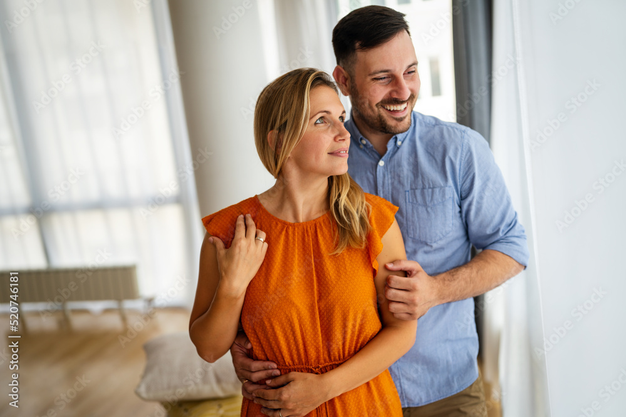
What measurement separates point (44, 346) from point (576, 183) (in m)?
4.19

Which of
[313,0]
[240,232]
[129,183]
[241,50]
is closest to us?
[240,232]

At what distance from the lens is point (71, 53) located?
12.6 feet

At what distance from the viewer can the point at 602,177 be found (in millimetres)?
1545

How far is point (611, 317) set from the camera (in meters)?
1.59

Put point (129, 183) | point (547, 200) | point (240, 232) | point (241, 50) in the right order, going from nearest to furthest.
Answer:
point (240, 232)
point (547, 200)
point (241, 50)
point (129, 183)

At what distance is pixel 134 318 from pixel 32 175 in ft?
5.58

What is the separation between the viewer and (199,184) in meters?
3.02

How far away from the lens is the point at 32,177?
4164 mm

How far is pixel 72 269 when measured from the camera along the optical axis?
4074 millimetres

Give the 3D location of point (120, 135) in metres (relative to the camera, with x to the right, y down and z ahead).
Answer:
(-1.73, -0.66, 3.87)

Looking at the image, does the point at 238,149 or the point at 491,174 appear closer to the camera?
the point at 491,174

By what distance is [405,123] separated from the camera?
4.30 feet

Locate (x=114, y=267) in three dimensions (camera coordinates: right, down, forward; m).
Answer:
(-1.84, 0.55, 4.00)

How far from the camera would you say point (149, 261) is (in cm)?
414

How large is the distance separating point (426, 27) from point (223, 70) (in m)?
1.34

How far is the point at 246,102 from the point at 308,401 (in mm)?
2069

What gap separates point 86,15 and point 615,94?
13.0ft

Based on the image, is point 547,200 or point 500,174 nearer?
point 500,174

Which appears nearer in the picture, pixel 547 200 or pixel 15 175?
pixel 547 200

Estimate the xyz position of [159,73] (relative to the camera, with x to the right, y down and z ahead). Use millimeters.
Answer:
(-1359, -1201, 3822)

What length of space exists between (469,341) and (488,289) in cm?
20

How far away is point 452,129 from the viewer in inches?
52.9
